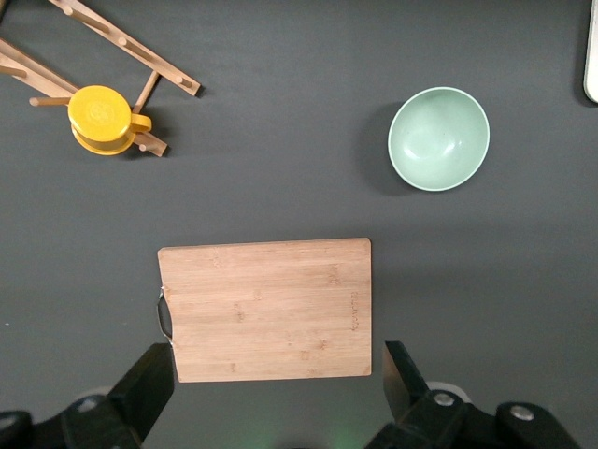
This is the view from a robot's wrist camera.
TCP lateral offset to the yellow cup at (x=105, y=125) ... Left 0.224m
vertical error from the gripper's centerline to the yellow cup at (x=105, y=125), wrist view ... Up 0.160m
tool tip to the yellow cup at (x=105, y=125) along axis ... 0.279m
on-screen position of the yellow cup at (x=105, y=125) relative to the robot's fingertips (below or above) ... Above
